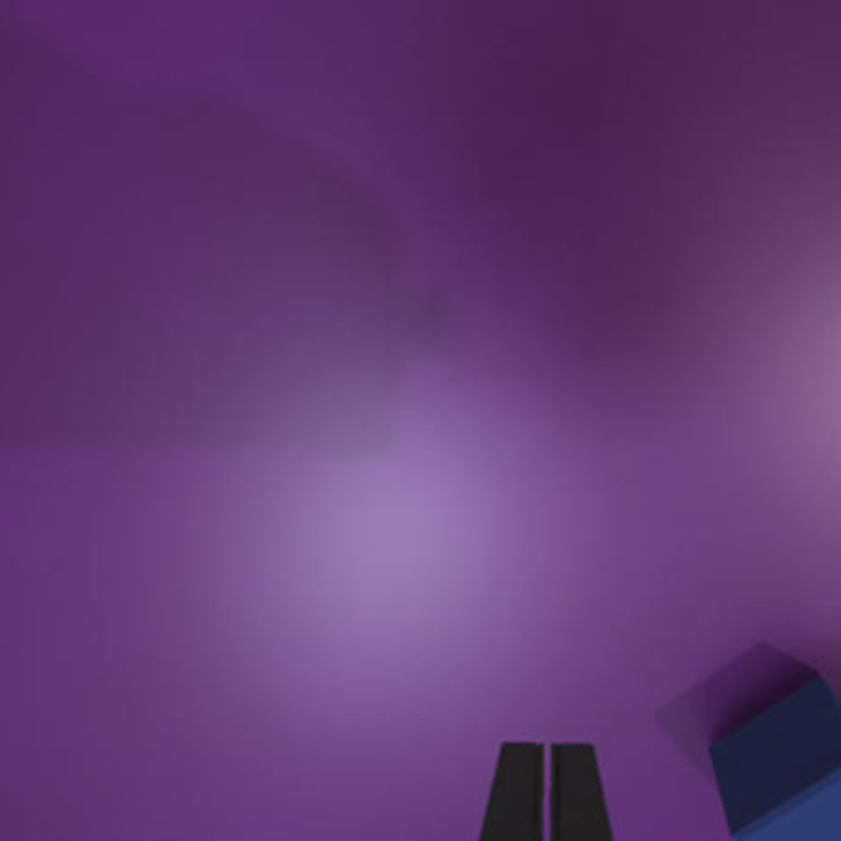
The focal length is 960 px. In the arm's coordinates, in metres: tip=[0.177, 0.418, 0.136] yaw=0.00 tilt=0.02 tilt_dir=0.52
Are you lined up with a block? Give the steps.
Block: at (818, 794)
Going straight down, the gripper lands at: (545, 533)
Offset right in the picture ≈ 0.051 m
Offset up in the picture ≈ -0.039 m
Picture right, in the arm's axes = (cos(yaw), sin(yaw)) = (cos(0.00), sin(0.00)) = (1.000, 0.000)
Picture up, in the arm's axes = (-sin(yaw), cos(yaw)) = (0.000, 1.000)
Move = offset right × picture right + offset up × picture up = 0.051 × (1.000, 0.000) + (-0.039) × (0.000, 1.000) = (0.051, -0.039) m
Goal = tip + move = (0.177, 0.418) + (0.051, -0.039) = (0.228, 0.379) m
Distance to move = √(0.051² + (-0.039)²) = 0.064 m
Lined up (within 0.02 m)? 0.064 ≥ 0.02, so no
